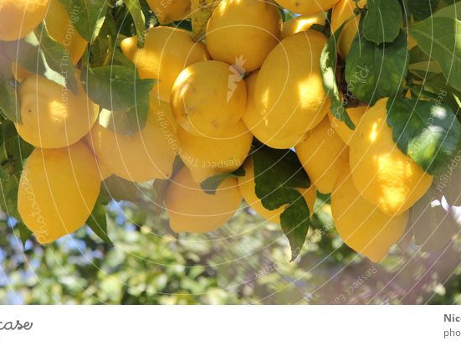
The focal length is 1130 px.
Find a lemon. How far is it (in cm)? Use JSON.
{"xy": [384, 165], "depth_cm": 88.1}
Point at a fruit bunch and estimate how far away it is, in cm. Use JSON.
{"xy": [210, 95], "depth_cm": 92.8}
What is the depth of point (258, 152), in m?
1.010
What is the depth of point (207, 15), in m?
0.998
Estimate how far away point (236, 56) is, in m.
0.962
